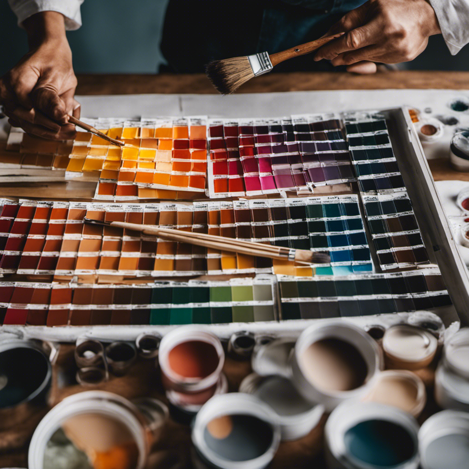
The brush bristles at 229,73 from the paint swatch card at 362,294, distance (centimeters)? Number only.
32.3
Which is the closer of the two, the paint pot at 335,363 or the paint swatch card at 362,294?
paint pot
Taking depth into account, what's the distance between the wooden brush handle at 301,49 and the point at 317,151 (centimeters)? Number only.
13.5
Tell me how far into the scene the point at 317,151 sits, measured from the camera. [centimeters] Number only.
77.5
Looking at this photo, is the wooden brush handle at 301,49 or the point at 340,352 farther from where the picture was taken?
wooden brush handle at 301,49
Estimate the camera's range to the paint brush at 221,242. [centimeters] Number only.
69.0
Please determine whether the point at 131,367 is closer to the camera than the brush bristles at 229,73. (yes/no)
yes
